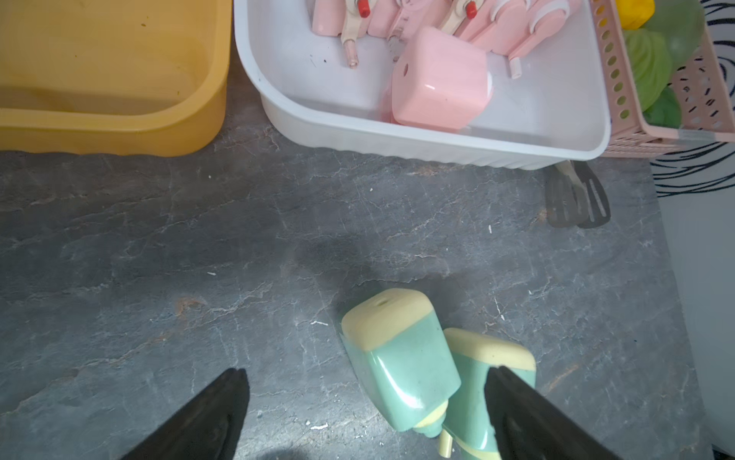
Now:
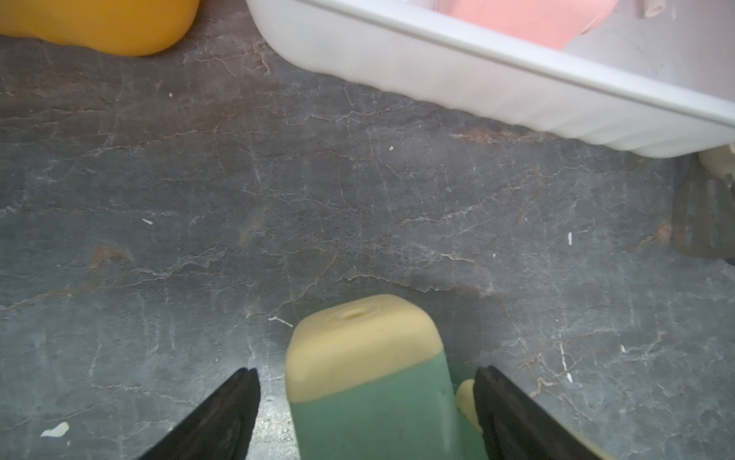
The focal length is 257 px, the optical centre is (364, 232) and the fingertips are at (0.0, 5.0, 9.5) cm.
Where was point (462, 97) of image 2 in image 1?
[412, 154]
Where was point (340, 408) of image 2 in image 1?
[391, 349]
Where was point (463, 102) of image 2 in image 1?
[413, 156]
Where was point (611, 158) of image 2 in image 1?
[507, 172]
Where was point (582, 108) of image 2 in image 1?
[482, 155]
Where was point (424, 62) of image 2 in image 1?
[391, 144]
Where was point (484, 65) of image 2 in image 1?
[425, 145]
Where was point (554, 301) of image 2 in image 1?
[487, 271]
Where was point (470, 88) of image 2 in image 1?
[418, 152]
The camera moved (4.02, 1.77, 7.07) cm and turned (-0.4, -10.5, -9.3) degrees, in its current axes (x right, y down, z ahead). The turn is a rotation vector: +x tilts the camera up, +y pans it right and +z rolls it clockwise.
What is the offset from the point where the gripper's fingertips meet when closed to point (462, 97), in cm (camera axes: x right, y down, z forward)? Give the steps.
Same point in image 1: (412, 154)
Lens distortion: small
With the camera's turn undone = (412, 154) rotated by (0.4, 10.5, 9.3) degrees = (476, 161)
Disparity in y = 161 - 97 = 64 px
Pixels from centre = 161 - 232 = -71 px
Depth = (focal length * move down - pixels from centre * move ahead) / disparity = (257 * 1.77 - (-71) * 7.07) / 64 = (454.89 - (-501.97)) / 64 = 956.86 / 64 = 15.0 cm
Right of the camera: about 5.7 cm
Down from the camera: about -7.4 cm
Offset = (right, down, depth) - fingertips = (5.7, -7.4, 15.0) - (0.0, 5.0, 9.5) = (5.7, -12.4, 5.5) cm
Is that point where the fingertips would close? no
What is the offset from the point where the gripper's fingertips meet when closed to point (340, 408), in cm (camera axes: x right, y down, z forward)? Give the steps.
Same point in image 1: (391, 349)
Lens distortion: small
With the camera's turn undone = (391, 349) rotated by (0.4, 10.5, 9.3) degrees = (420, 357)
Disparity in x = 420 - 340 = 80 px
Pixels from centre = 420 - 364 = 56 px
Depth = (focal length * move right - pixels from centre * move ahead) / disparity = (257 * 4.02 - 56 * 7.07) / 80 = (1033.14 - 395.92) / 80 = 637.22 / 80 = 8.0 cm
Right of the camera: about -0.7 cm
Down from the camera: about 5.2 cm
Offset = (right, down, depth) - fingertips = (-0.7, 5.2, 8.0) - (0.0, 5.0, 9.5) = (-0.7, 0.2, -1.5) cm
Is that point where the fingertips would close? yes
